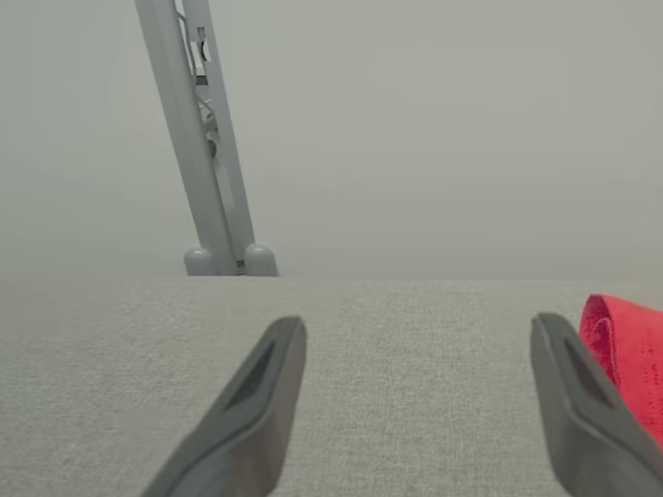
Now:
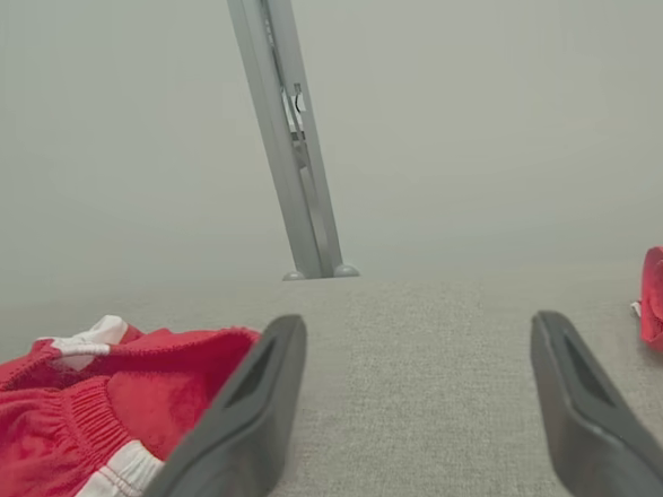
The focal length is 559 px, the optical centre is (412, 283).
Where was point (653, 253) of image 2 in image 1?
[595, 301]
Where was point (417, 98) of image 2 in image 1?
[344, 56]
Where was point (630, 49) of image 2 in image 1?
[593, 20]
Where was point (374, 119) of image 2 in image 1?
[293, 76]
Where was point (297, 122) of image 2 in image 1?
[198, 66]
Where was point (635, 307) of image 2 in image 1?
hidden
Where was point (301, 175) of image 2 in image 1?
[205, 135]
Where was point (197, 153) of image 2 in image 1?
[78, 99]
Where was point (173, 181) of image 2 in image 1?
[51, 131]
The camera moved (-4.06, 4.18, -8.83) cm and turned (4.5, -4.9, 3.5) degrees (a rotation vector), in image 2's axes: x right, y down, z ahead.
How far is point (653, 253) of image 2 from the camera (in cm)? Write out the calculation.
Same point in image 1: (595, 301)
Lens distortion: small
With the camera's turn undone = (595, 301) rotated by (-4.5, 4.9, -3.5) degrees = (653, 333)
Shift in y = 333 - 253 = 80 px
Pixels from centre = 333 - 283 = 50 px
Depth = (focal length * move down - pixels from centre * move ahead) / shift = (559 * 4.18 - 50 * (-8.83)) / 80 = (2336.62 - (-441.5)) / 80 = 2778.12 / 80 = 34.7 cm
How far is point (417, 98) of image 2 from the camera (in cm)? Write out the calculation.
Same point in image 1: (344, 56)
Lens distortion: small
With the camera's turn undone = (344, 56) rotated by (-4.5, 4.9, -3.5) degrees = (381, 110)
Shift in x = 381 - 417 = -36 px
Pixels from centre = 381 - 412 = -31 px
Depth = (focal length * move right - pixels from centre * move ahead) / shift = (559 * (-4.06) - (-31) * (-8.83)) / (-36) = (-2269.54 - 273.73) / (-36) = -2543.27 / (-36) = 70.6 cm
